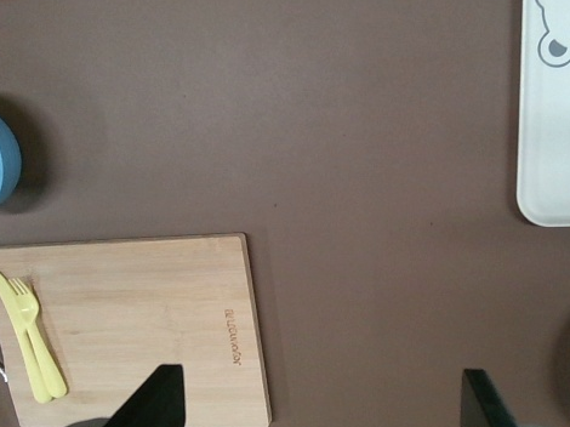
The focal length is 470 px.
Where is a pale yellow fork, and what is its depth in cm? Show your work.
Location: (24, 296)
Edges: (19, 279), (60, 396)
Span in pixels = √((60 - 19)² + (396 - 279)²) = 124 px
Real span ≈ 15.2 cm
Depth = focal length · real span / span in pixels = 470 · 15.2 / 124 = 57.6 cm
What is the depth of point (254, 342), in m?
0.534
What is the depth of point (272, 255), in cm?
52.0
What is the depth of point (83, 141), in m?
0.512
